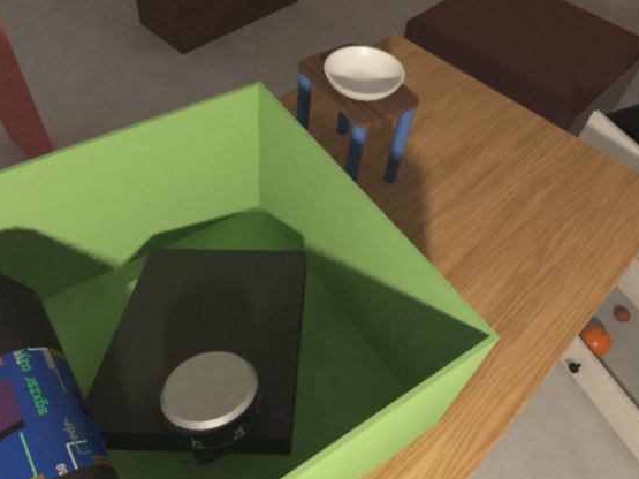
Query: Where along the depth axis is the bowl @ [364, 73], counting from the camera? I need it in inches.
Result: 30.4
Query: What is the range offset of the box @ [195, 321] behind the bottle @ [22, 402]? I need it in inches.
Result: 6.8
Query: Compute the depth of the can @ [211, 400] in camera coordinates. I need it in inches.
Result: 18.3
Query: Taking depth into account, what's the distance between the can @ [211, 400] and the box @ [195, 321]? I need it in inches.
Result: 5.5
